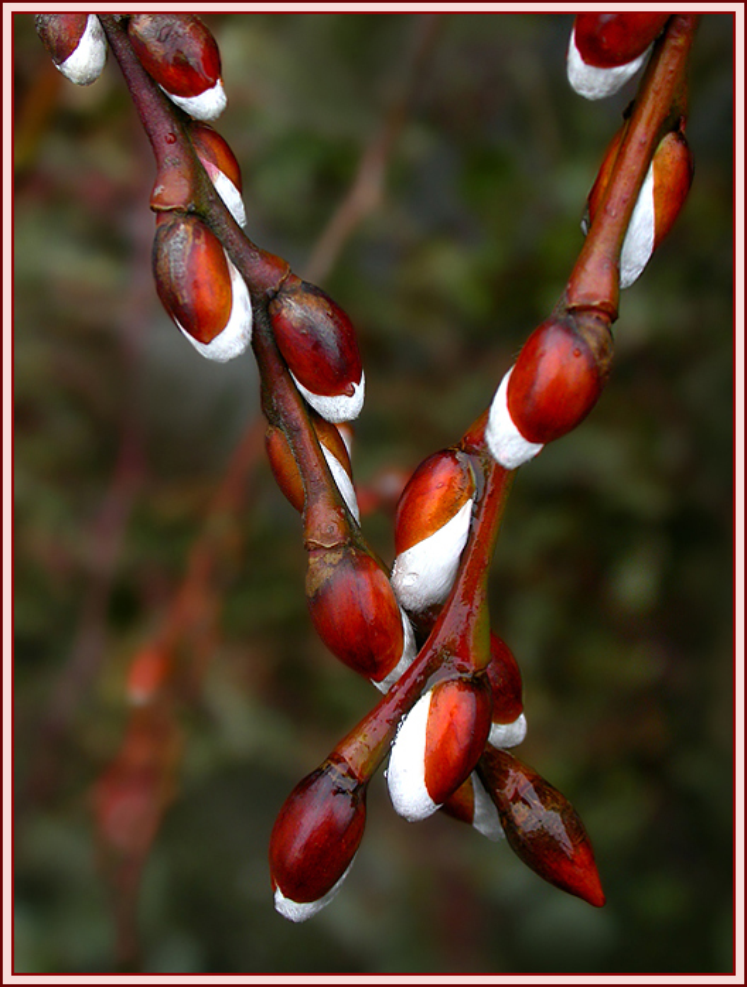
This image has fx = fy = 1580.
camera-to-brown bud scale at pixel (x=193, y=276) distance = 4.6 in
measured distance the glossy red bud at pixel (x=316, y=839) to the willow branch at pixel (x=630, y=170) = 2.1 in
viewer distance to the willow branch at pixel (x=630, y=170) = 4.6 in
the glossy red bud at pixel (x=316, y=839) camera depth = 4.4 in
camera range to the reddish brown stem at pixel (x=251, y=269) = 4.8 in
